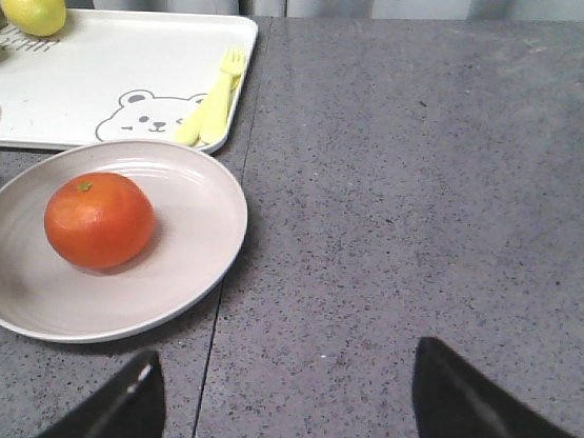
the orange at <99, 219> left-right relation to gripper:
Left
fingers to the orange at <99, 219> forward along the tool axis:
9.3 inches
the plate at <194, 211> fingertip range:
12.4 inches
